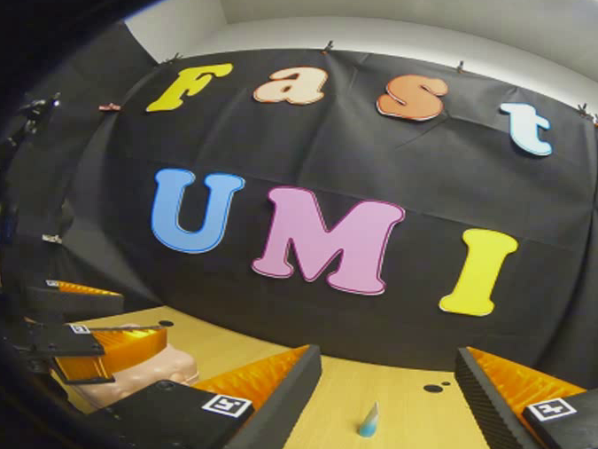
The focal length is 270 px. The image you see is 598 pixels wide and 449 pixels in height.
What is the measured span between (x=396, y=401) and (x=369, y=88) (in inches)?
40.51

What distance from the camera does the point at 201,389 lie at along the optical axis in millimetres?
81

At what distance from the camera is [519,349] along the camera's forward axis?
0.517 meters

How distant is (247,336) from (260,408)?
88.7cm

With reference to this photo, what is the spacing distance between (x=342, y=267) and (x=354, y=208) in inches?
7.07

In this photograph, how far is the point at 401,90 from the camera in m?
0.700

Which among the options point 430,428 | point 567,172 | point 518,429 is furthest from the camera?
point 567,172

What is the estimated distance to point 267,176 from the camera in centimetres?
77.6

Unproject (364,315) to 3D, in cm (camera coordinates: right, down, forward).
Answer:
(17.0, 27.9, 67.7)

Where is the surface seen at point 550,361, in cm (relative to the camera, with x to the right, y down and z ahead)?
(76.1, 49.2, 44.2)

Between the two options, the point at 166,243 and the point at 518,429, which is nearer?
the point at 518,429

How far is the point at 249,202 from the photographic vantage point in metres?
0.787

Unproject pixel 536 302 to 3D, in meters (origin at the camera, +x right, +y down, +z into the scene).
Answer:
(0.674, 0.246, 0.516)

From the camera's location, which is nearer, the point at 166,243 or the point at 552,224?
the point at 552,224

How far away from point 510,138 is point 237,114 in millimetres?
878

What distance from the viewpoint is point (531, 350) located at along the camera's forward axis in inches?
19.60

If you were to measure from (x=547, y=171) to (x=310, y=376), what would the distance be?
88.2cm

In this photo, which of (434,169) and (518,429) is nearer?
(518,429)

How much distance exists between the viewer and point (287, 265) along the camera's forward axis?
0.740m

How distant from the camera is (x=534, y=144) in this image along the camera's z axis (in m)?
0.551

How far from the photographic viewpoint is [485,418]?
58mm

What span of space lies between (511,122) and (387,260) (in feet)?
2.108

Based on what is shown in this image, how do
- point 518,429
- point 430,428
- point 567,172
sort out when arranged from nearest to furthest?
point 518,429, point 430,428, point 567,172
